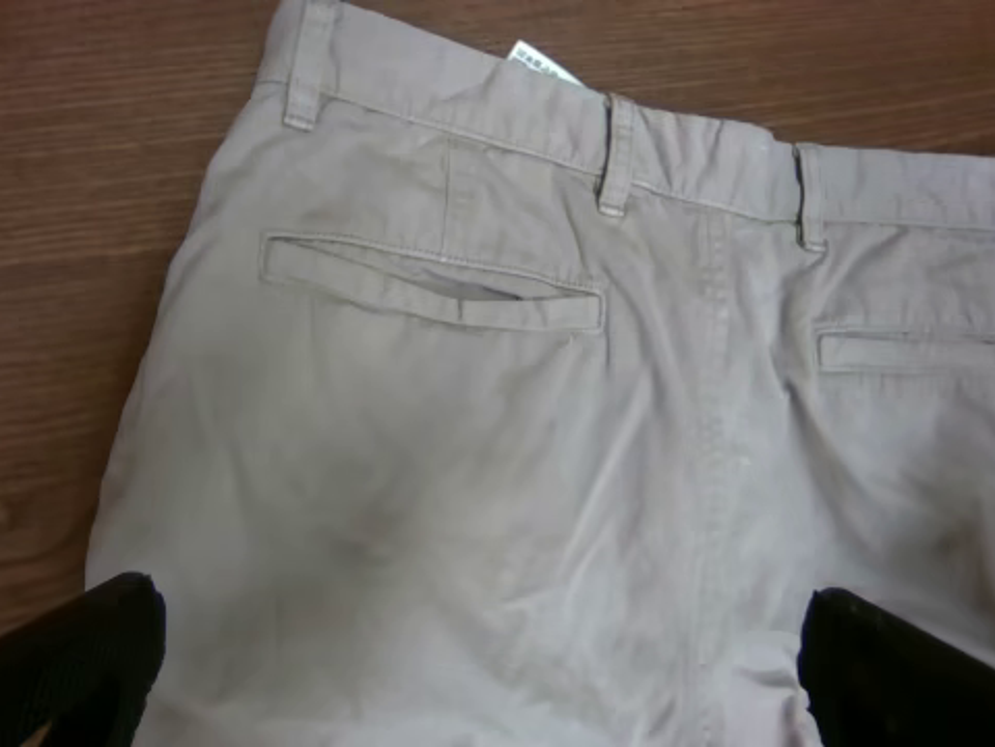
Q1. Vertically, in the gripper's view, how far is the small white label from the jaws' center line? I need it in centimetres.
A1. 6.9 centimeters up relative to the gripper axis.

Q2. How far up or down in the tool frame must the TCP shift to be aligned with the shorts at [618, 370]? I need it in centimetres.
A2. Go 6.4 centimeters down.

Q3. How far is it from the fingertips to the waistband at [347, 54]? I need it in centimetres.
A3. Roughly 26.0 centimeters.

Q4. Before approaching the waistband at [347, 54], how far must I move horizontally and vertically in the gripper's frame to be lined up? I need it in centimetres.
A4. Move 5.8 centimeters left and 6.9 centimeters up.

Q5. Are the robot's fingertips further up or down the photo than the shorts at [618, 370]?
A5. In the photo, the robot's fingertips appear further down.

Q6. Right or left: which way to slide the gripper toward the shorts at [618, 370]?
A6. I'd say right.

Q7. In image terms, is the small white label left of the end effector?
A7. no

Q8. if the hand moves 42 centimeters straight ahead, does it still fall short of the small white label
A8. no

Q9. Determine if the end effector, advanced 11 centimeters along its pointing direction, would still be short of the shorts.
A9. yes

